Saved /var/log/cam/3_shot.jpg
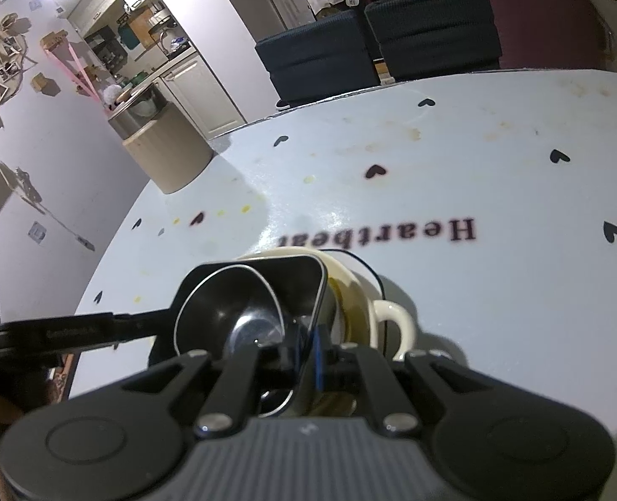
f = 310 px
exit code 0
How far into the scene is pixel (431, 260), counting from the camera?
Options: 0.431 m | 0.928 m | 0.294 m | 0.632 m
0.294 m

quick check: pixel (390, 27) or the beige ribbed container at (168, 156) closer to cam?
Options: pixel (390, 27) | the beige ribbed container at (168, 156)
the beige ribbed container at (168, 156)

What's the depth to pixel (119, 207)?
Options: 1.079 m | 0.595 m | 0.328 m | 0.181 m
1.079 m

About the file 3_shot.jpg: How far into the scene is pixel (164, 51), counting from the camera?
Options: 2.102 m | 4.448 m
2.102 m

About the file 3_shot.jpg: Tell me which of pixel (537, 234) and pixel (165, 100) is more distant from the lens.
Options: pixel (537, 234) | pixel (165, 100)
pixel (165, 100)

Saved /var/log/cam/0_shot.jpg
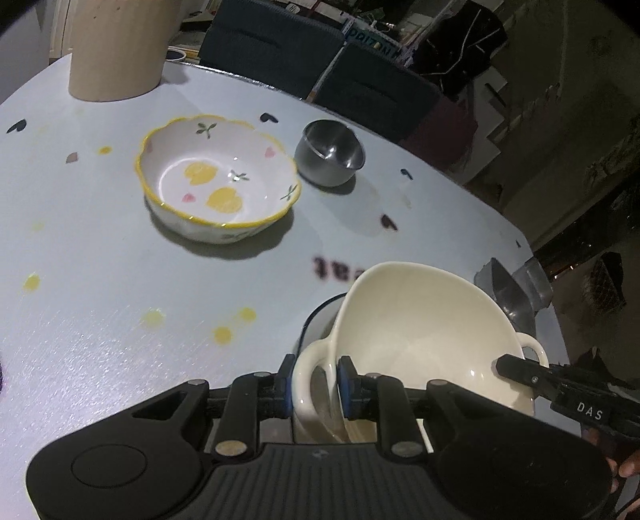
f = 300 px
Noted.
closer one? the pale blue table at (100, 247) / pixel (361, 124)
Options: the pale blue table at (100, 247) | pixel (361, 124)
the pale blue table at (100, 247)

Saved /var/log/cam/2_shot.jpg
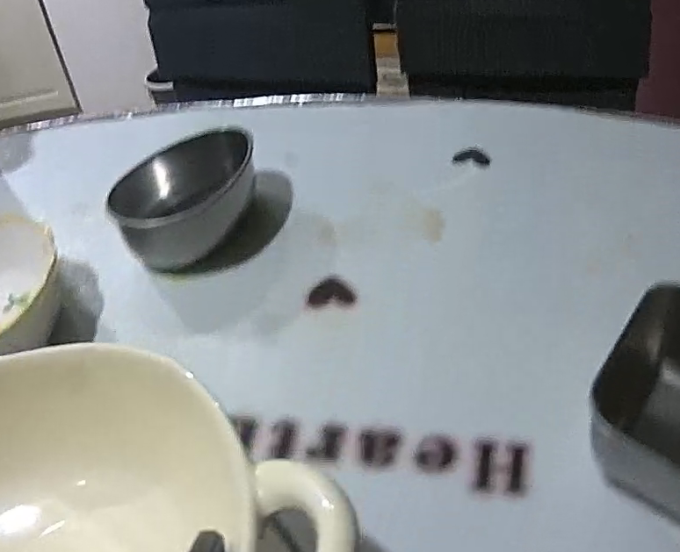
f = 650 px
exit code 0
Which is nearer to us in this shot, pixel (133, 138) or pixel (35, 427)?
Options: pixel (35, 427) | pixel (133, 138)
pixel (35, 427)

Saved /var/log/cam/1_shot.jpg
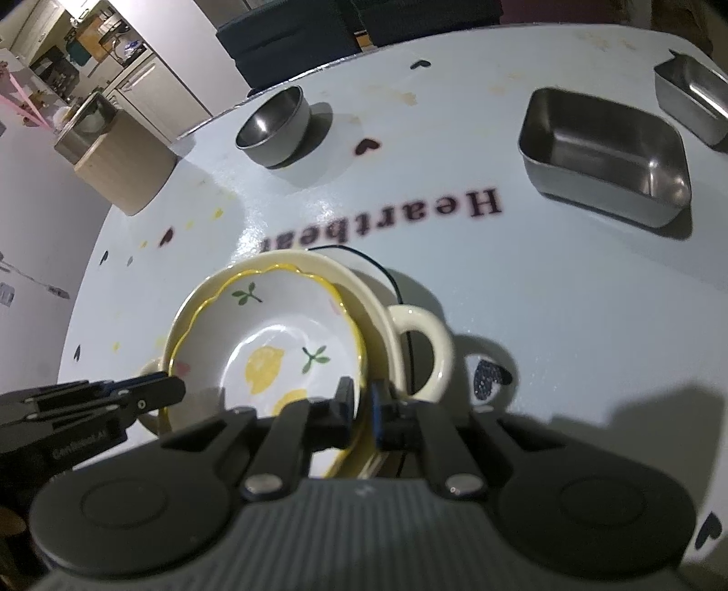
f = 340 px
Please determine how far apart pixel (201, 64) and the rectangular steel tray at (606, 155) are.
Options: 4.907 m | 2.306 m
2.306 m

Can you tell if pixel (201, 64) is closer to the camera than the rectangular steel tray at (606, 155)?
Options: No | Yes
No

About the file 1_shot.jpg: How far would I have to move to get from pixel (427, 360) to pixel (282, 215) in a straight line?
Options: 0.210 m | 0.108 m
0.210 m

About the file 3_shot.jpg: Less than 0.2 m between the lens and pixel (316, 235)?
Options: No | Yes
No

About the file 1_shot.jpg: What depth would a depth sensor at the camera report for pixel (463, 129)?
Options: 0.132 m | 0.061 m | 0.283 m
0.283 m

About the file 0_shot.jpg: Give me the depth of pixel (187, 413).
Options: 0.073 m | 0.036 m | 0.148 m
0.073 m

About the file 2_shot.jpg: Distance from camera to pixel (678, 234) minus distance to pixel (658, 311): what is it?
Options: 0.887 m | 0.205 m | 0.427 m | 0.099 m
0.099 m

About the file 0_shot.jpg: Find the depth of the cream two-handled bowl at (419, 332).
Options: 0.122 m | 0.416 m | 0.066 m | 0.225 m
0.225 m

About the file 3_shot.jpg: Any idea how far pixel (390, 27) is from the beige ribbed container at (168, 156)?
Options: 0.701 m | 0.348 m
0.701 m

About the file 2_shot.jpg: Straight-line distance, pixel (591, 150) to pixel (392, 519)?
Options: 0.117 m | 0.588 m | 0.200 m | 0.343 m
0.343 m

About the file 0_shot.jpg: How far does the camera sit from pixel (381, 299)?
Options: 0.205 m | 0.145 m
0.205 m

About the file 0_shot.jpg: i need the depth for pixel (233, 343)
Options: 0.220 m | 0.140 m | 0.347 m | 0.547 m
0.220 m

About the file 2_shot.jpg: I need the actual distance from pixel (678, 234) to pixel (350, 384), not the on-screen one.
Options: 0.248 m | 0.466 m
0.248 m

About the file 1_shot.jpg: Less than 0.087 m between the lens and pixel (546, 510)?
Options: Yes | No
Yes

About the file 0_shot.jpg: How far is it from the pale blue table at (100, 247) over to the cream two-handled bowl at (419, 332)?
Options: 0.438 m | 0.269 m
0.269 m

